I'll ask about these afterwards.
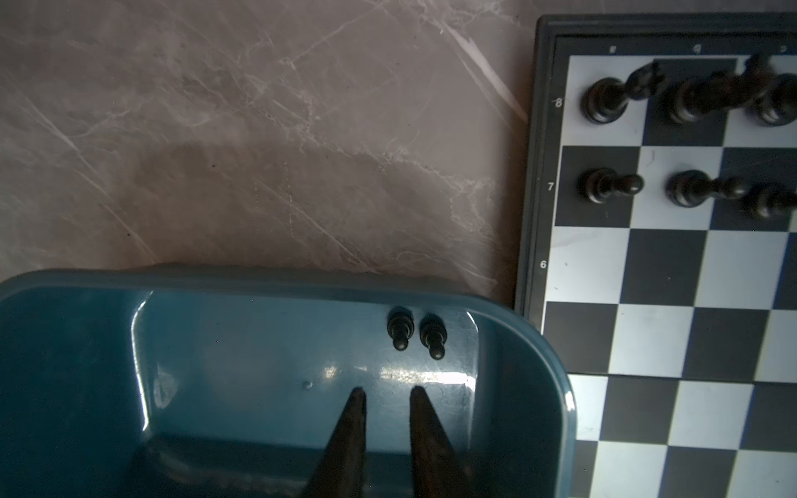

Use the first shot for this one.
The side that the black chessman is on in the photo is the right.
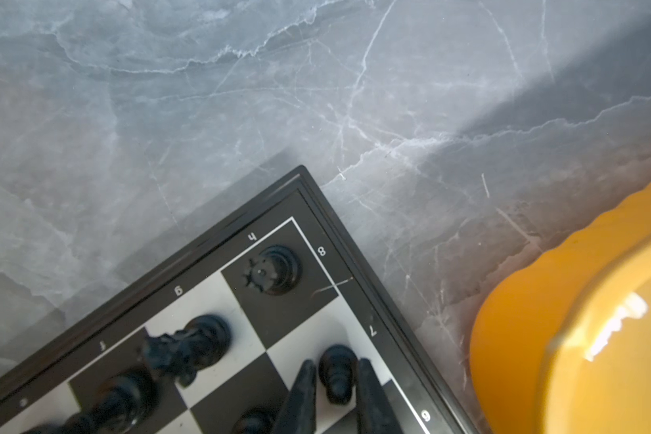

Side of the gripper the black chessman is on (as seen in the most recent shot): left
